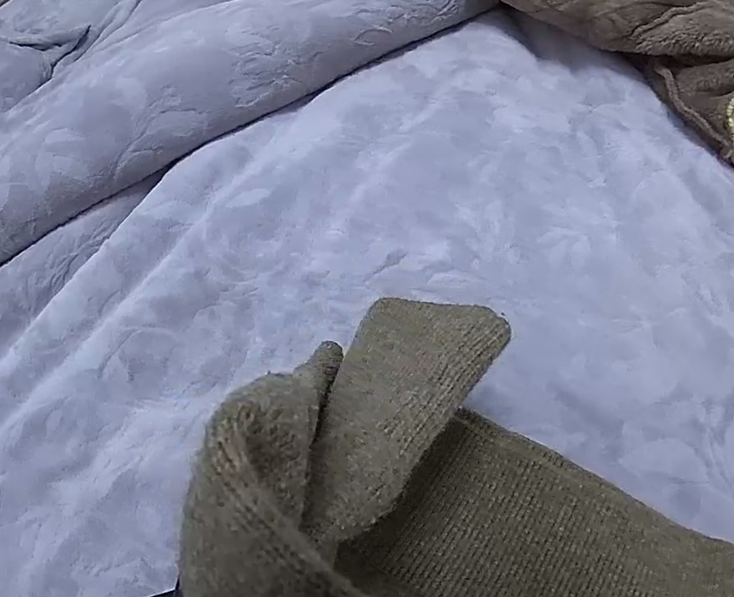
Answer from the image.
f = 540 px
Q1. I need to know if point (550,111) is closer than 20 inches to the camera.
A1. Yes

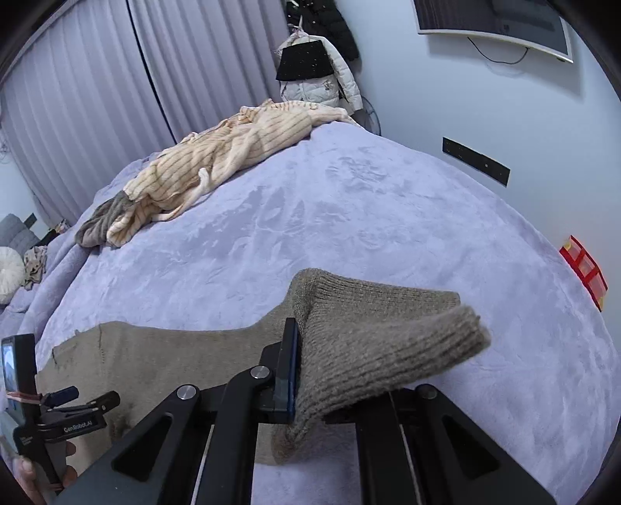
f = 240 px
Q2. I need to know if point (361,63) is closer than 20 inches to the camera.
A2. No

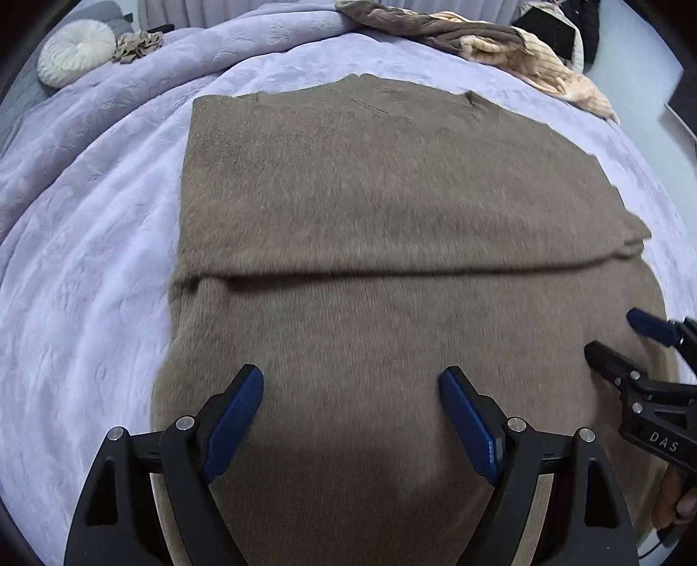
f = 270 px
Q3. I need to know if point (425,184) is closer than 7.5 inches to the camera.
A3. Yes

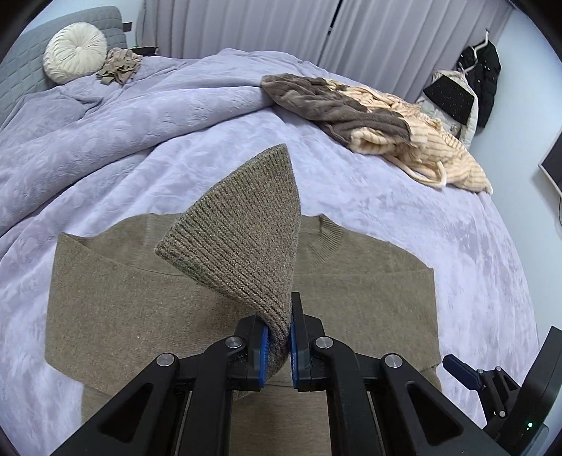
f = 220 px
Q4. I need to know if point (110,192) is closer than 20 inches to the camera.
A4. Yes

